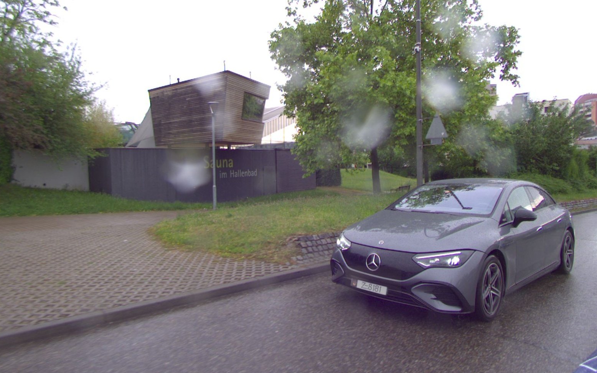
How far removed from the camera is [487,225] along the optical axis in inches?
172

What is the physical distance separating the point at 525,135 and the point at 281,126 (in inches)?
1720

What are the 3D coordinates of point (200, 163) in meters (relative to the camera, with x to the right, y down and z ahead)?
(-5.89, -1.36, 22.72)

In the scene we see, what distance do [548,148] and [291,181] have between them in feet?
55.3

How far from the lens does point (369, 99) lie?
1420cm

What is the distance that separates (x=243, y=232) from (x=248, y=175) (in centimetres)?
1856

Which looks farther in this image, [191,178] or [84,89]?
[191,178]

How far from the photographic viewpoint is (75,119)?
1973 cm

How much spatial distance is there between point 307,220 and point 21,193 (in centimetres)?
1350

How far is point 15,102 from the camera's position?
14.6 metres

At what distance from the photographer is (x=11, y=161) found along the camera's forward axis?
16629 millimetres

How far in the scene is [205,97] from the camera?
2121 centimetres

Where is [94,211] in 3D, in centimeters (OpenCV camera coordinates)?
(-800, 93, 1474)

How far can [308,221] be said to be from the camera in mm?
8113

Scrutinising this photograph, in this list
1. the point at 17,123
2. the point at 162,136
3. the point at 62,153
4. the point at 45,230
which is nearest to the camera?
the point at 45,230

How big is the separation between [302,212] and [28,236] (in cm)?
624

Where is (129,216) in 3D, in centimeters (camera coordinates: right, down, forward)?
(-606, 105, 1346)

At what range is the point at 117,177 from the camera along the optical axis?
1863cm

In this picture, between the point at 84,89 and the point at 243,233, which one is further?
the point at 84,89

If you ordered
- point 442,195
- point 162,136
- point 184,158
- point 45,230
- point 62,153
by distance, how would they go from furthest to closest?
point 162,136 > point 184,158 > point 62,153 > point 45,230 > point 442,195

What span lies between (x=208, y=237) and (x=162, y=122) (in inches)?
716

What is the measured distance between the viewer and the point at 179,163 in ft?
70.5

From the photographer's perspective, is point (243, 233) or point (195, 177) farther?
point (195, 177)
